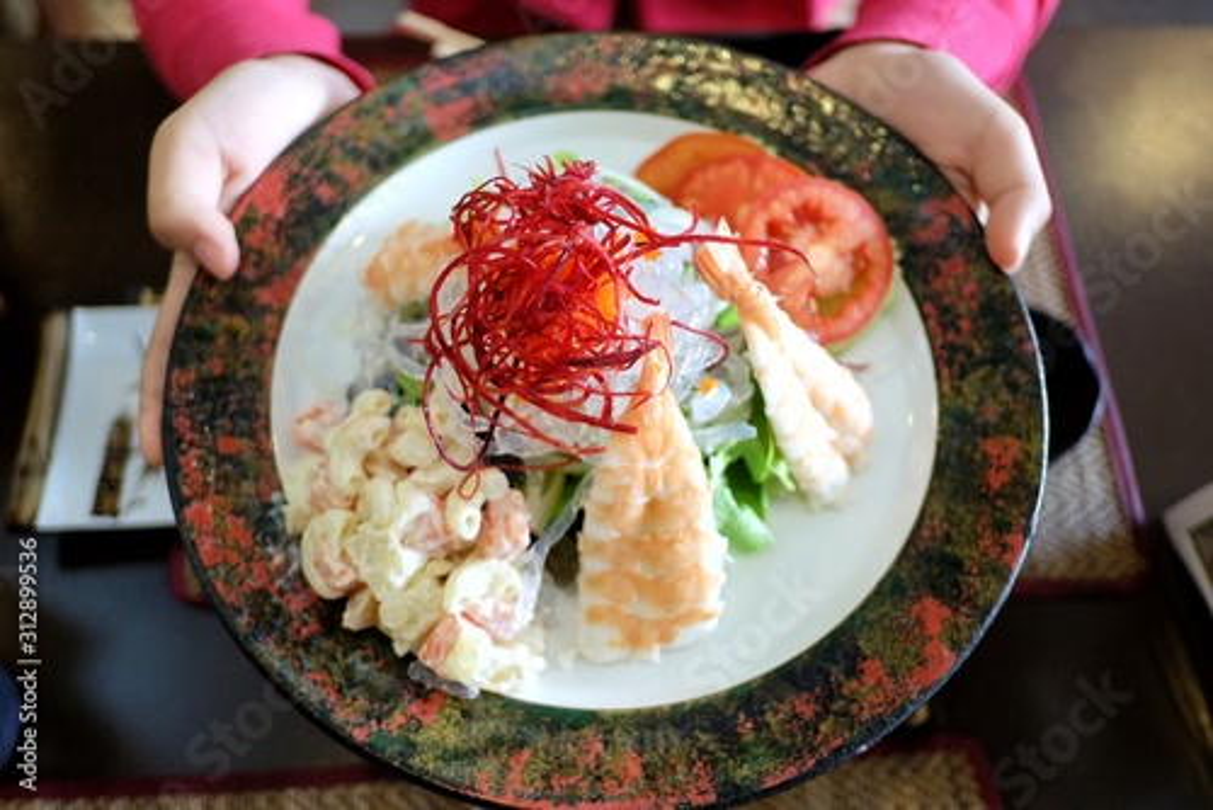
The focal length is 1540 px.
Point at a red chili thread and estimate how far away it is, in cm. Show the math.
Pixel: (539, 306)
Edges: (476, 466), (583, 161)
Size in pixels = √((583 − 476)² + (466 − 161)²) = 323 px
Physical size ≈ 10.3 cm
Distance = focal length × physical size / size in pixels = 1540 × 10.3 / 323 = 49.1 cm
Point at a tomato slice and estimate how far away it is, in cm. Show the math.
Pixel: (828, 253)
Edges: (782, 187), (862, 328)
Size in pixels = √((862 − 782)² + (328 − 187)²) = 162 px
Physical size ≈ 5.6 cm
Distance = focal length × physical size / size in pixels = 1540 × 5.6 / 162 = 53.2 cm
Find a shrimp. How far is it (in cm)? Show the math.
Pixel: (648, 532)
Edges: (641, 658), (663, 314)
Size in pixels = √((663 − 641)² + (658 − 314)²) = 345 px
Physical size ≈ 10.8 cm
Distance = focal length × physical size / size in pixels = 1540 × 10.8 / 345 = 48.2 cm
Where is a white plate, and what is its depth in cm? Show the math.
Pixel: (95, 420)
Edges: (95, 529), (107, 306)
Size in pixels = √((107 − 95)² + (529 − 306)²) = 223 px
Physical size ≈ 8.4 cm
Distance = focal length × physical size / size in pixels = 1540 × 8.4 / 223 = 58.0 cm
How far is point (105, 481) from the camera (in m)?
0.560
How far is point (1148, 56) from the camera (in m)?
0.661
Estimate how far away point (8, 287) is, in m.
0.588
